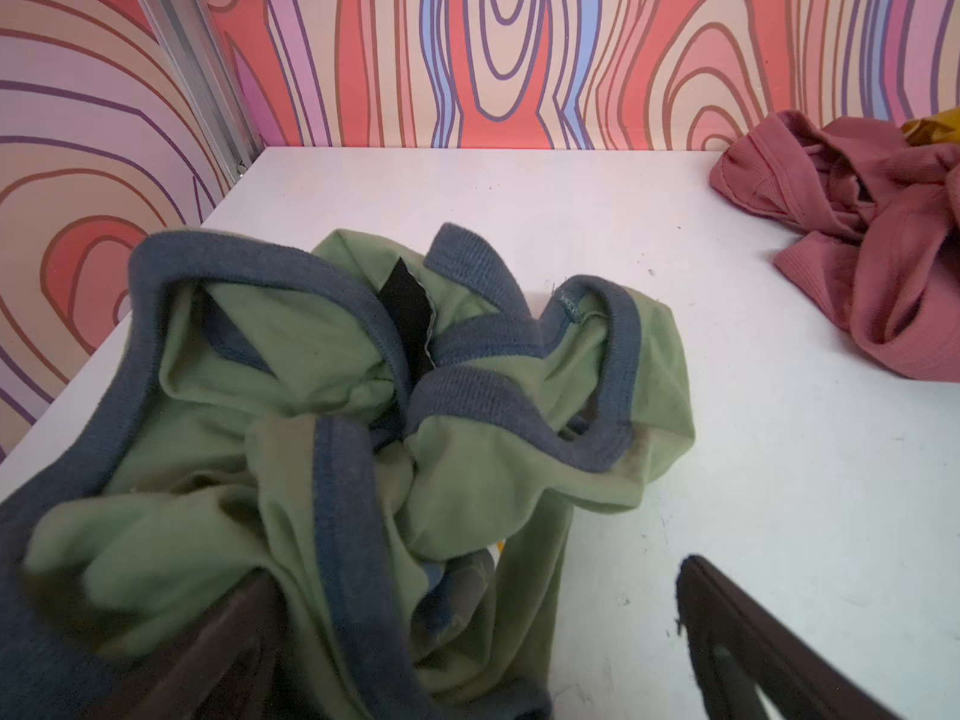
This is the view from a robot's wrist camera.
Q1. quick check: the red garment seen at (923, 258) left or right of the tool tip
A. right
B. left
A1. A

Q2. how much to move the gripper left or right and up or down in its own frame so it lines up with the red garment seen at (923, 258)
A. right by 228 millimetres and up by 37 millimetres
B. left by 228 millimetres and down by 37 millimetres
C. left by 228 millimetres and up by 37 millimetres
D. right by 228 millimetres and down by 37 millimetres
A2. A

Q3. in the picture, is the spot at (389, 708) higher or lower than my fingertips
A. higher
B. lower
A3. B

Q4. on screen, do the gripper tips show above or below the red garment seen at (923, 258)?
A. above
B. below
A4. B

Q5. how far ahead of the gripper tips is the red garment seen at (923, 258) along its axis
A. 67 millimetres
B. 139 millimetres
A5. B

